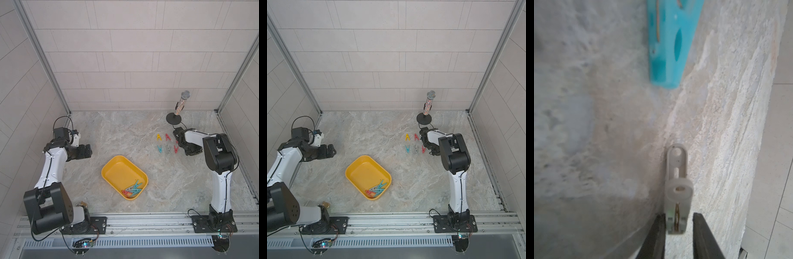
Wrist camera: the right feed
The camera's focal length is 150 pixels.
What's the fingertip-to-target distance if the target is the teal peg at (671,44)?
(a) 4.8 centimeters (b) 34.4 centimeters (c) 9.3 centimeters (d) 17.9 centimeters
(c)
